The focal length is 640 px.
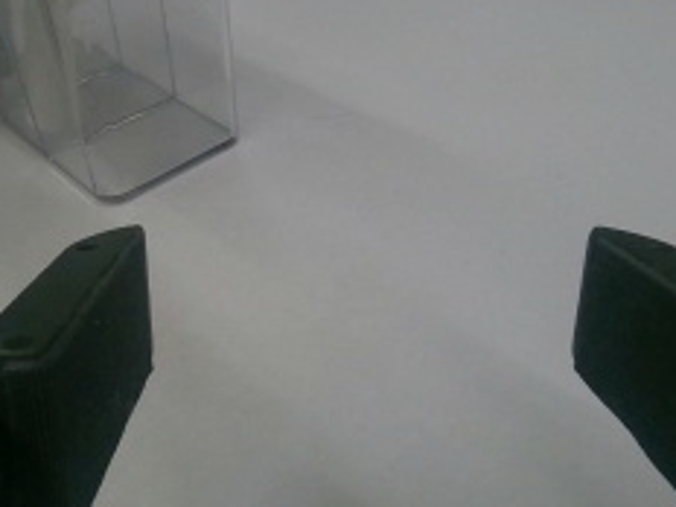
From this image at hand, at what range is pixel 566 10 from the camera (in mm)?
336

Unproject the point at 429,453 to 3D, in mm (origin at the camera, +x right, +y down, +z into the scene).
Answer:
(20, 45, 146)

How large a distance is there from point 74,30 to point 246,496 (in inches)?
4.96

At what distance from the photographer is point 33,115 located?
204 mm

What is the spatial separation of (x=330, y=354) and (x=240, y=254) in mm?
46

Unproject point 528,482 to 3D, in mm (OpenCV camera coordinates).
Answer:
(41, 50, 142)

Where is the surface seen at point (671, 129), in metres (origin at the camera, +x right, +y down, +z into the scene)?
(0.129, -0.048, 0.252)

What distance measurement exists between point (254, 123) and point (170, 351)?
112 mm

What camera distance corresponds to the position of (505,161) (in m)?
0.23

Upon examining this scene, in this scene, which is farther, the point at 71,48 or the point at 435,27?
the point at 435,27

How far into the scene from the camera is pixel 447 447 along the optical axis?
147 millimetres

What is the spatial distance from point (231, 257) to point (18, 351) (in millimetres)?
130

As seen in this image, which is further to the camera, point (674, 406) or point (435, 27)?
point (435, 27)

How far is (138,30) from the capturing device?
6.96 inches

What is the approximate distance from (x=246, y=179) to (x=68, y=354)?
15.9 cm

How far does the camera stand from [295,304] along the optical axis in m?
0.18

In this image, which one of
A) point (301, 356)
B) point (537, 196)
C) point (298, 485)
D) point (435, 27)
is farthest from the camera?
point (435, 27)

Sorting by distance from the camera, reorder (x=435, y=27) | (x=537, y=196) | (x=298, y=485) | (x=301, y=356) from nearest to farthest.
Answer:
(x=298, y=485) < (x=301, y=356) < (x=537, y=196) < (x=435, y=27)

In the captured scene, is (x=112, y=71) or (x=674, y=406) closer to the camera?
(x=674, y=406)

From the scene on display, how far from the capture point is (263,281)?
0.601 ft

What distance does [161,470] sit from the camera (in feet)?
0.46

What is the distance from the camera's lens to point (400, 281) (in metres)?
0.19

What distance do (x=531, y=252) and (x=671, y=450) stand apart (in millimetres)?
126
